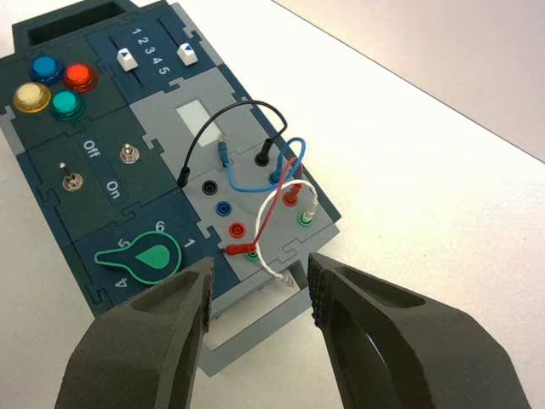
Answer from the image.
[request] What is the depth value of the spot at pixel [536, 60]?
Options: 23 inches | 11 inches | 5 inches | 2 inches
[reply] 23 inches
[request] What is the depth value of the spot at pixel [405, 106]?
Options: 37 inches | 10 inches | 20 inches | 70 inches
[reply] 20 inches
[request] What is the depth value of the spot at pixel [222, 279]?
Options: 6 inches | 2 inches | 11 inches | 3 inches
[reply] 11 inches
